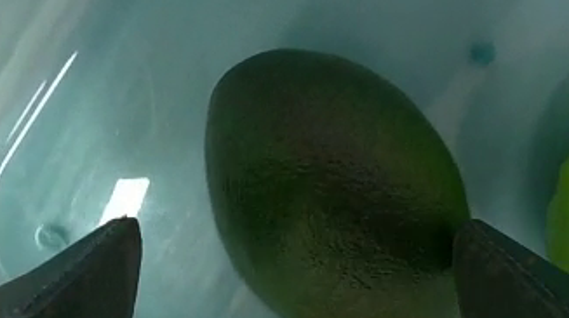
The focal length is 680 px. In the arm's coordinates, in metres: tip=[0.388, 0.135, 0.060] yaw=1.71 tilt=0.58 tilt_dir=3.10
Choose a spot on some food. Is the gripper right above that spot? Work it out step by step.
Food: pixel (338, 200)
Going straight down, the gripper lands at: (292, 231)
Gap right in the picture ~ 0.009 m
Gap up in the picture ~ 0.009 m
Picture right, in the arm's axes = (cos(yaw), sin(yaw)) = (cos(1.71), sin(1.71)) = (-0.139, 0.990)
Picture up, in the arm's axes = (-sin(yaw), cos(yaw)) = (-0.990, -0.139)
Move = gap right * picture right + gap up * picture up = 0.009 * (-0.139, 0.990) + 0.009 * (-0.990, -0.139) = (-0.010, 0.008) m
Goal = tip + move = (0.388, 0.135) + (-0.010, 0.008) = (0.378, 0.143) m
Distance to move = sqrt((-0.010)**2 + 0.008**2) = 0.013 m
Lined up (within 0.02 m)? 0.013 < 0.02, so yes
